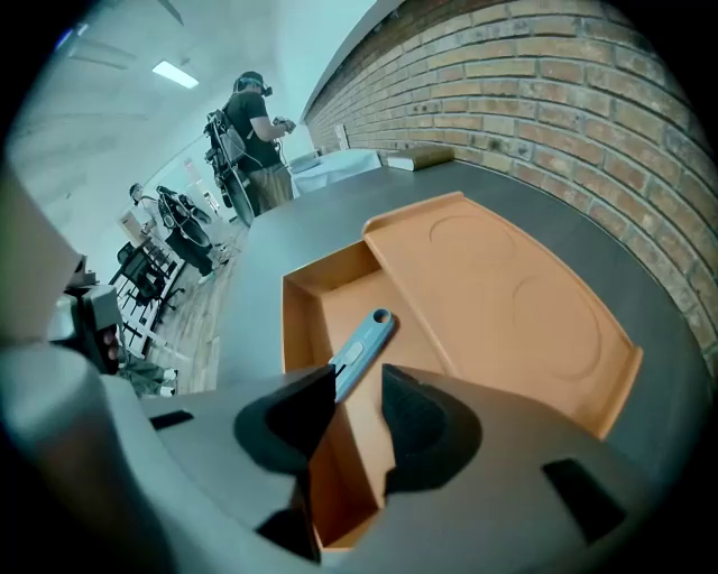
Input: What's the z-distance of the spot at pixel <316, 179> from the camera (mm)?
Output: approximately 948 mm
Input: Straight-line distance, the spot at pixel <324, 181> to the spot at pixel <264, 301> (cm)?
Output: approximately 100.4 cm
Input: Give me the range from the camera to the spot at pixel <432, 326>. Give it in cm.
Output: approximately 9.2 cm
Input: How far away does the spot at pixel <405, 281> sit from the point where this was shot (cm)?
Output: approximately 11.8 cm
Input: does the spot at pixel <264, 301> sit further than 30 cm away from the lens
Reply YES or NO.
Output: NO
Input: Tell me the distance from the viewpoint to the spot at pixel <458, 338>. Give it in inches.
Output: approximately 3.3 in
